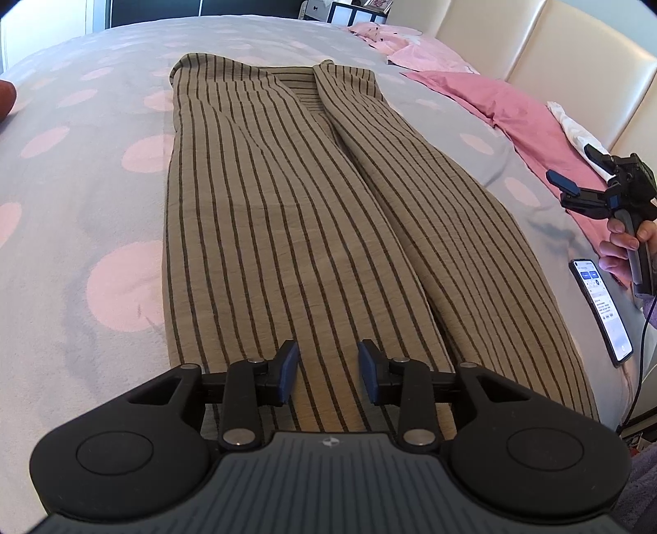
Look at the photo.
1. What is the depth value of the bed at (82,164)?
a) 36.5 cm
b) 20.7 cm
b
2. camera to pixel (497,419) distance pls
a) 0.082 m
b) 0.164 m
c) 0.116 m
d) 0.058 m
d
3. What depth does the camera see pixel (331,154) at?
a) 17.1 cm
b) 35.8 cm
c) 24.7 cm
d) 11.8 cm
c
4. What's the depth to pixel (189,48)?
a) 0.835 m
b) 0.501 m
b
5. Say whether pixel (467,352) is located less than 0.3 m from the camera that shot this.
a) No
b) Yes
b
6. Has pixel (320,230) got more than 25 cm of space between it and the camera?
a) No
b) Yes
a
